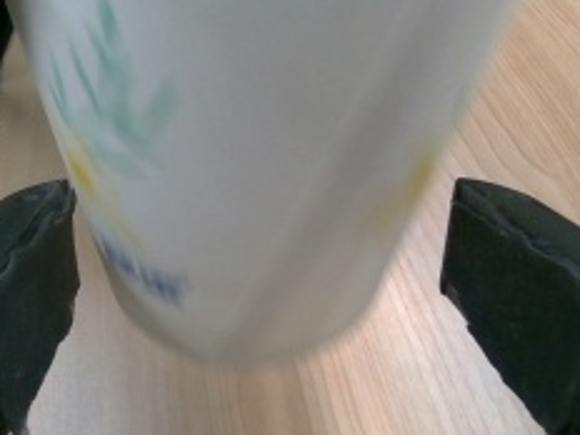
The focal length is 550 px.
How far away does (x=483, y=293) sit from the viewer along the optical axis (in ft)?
0.307

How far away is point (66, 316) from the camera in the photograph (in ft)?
0.299

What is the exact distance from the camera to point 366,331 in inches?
8.08

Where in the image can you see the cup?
(251, 136)

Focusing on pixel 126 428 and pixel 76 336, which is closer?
pixel 126 428

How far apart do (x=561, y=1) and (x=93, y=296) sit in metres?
0.280

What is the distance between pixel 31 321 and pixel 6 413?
13 mm

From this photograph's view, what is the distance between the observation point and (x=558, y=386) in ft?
0.256

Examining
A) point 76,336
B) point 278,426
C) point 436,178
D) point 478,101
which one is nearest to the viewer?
point 278,426

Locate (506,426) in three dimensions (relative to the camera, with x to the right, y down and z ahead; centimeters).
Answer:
(6.7, 6.5, 18.4)

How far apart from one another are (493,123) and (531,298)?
0.191 metres

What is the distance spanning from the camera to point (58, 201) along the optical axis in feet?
0.296

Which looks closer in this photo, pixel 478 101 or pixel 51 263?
pixel 51 263

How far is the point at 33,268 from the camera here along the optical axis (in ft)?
0.247

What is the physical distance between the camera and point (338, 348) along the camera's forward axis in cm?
20.2

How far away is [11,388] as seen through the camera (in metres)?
0.069

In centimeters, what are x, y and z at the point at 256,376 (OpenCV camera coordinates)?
(-1.3, 5.7, 19.9)

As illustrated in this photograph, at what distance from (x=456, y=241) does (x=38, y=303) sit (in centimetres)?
7.1
